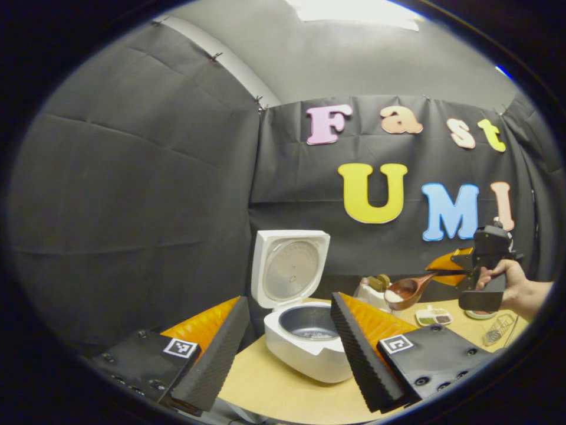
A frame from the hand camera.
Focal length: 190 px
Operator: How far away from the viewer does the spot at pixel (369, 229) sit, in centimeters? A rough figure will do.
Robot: 83 cm
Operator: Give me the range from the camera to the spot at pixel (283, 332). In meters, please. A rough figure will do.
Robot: 0.40 m
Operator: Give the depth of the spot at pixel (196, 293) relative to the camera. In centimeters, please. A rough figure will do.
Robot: 70 cm
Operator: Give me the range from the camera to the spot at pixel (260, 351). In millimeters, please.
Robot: 456 mm
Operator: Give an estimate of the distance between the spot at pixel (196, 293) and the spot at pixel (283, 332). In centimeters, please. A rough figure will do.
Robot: 49 cm
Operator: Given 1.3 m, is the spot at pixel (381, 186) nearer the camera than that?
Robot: yes
